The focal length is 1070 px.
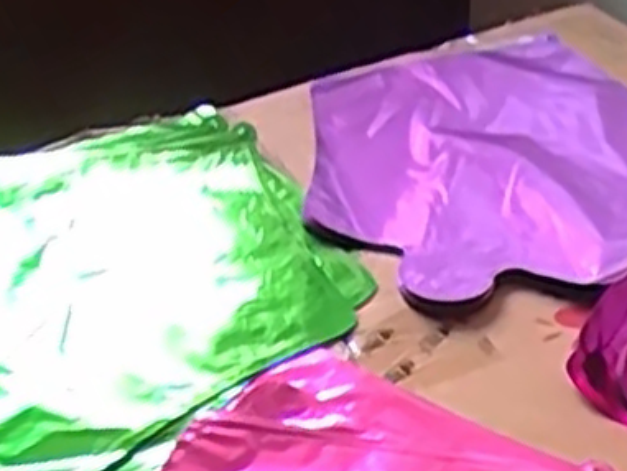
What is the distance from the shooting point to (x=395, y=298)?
0.51m

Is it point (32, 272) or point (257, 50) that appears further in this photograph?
point (257, 50)

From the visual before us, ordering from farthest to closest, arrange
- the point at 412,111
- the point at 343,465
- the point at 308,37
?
1. the point at 308,37
2. the point at 412,111
3. the point at 343,465

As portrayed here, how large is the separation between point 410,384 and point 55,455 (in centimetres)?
15.4

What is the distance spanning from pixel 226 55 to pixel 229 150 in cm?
75.8

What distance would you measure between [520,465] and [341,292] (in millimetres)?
134

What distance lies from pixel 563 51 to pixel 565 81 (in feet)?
0.10

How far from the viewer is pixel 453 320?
1.624 ft

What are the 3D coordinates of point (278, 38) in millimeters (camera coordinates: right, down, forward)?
(-42, -239, 1317)

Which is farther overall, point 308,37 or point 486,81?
point 308,37

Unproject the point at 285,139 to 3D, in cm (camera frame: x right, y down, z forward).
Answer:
(-1.6, -5.6, 63.0)

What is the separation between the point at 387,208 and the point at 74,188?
0.553 ft

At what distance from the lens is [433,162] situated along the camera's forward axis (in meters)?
0.61

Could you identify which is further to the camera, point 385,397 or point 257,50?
point 257,50

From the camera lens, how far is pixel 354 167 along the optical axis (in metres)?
0.60

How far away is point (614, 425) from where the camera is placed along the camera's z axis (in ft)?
1.44

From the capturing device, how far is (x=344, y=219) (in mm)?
548

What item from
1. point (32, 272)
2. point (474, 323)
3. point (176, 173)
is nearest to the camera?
point (474, 323)

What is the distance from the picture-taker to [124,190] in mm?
578

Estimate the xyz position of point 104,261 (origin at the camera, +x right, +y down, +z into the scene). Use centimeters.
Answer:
(-11.0, 1.4, 56.3)

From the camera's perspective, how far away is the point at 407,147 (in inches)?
24.47

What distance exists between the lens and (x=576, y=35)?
2.456ft

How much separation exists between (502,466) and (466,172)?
21.9 cm
